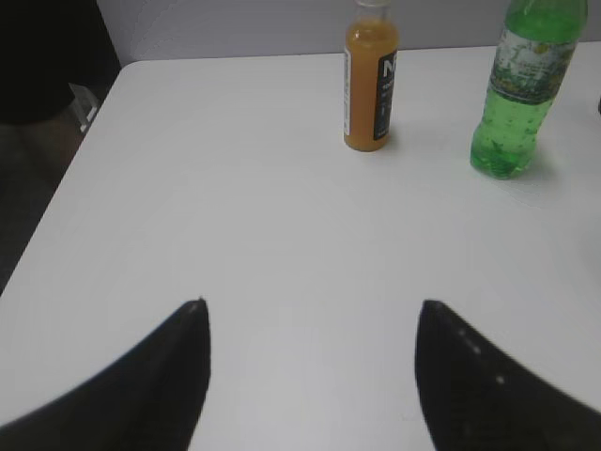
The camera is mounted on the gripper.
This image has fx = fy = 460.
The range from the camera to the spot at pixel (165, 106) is 55.7 cm.
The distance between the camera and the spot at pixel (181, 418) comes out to 9.7 cm.
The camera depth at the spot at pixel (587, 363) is 33.6 cm.
